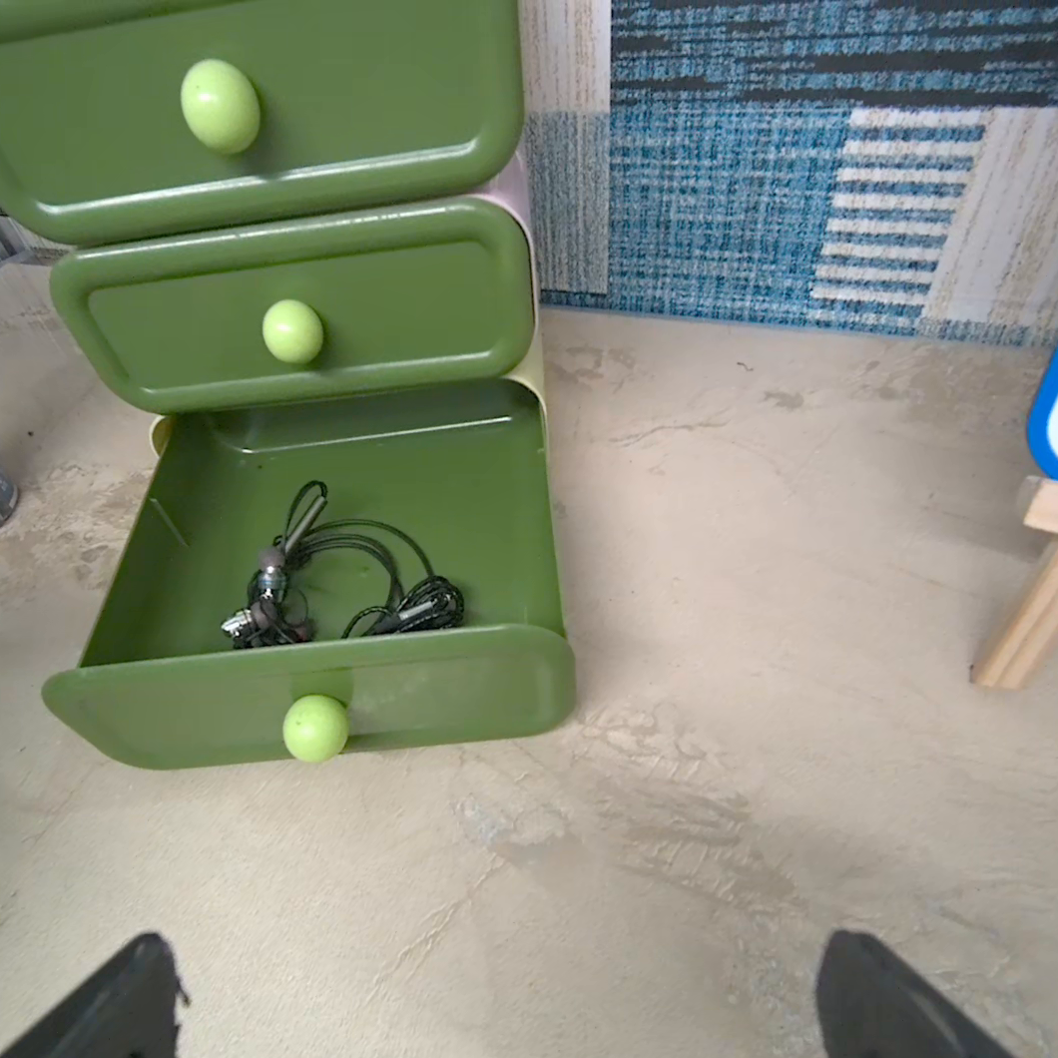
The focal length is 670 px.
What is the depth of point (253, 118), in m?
0.226
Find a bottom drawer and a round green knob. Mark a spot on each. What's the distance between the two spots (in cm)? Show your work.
Bottom drawer: at (428, 459), depth ~ 40.1 cm
Round green knob: at (216, 93), depth ~ 21.8 cm
Gap across the image ~ 9.2 cm
Depth gap = 40.1 - 21.8 = 18.3 cm
Straight-line distance = sqrt(gap across the image**2 + depth gap**2) = sqrt(9.2**2 + 18.3**2) = 20.5 cm
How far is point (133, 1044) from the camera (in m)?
0.084
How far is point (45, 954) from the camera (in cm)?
25.8
